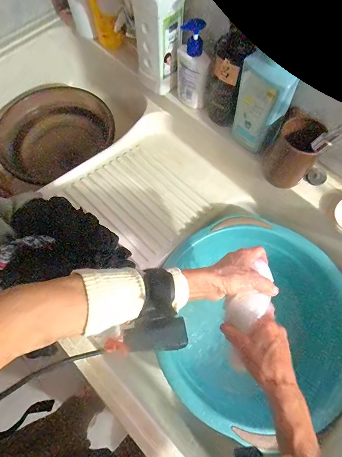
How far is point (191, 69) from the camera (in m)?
0.512
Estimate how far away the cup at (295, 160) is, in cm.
49.7
